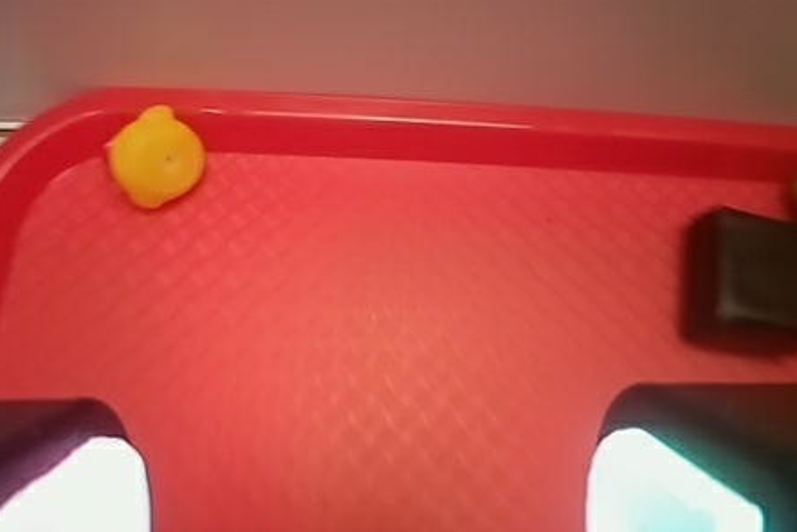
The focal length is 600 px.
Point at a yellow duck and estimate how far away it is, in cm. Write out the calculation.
Location: (154, 154)
Opposite edges: (124, 190), (188, 127)
Apparent size = √((188 - 124)² + (190 - 127)²) = 90 px
Actual size ≈ 3.2 cm
Depth = focal length × actual size / apparent size = 600 × 3.2 / 90 = 21.3 cm
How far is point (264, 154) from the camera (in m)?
0.23
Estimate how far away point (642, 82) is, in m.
0.23
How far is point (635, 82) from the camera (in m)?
0.23
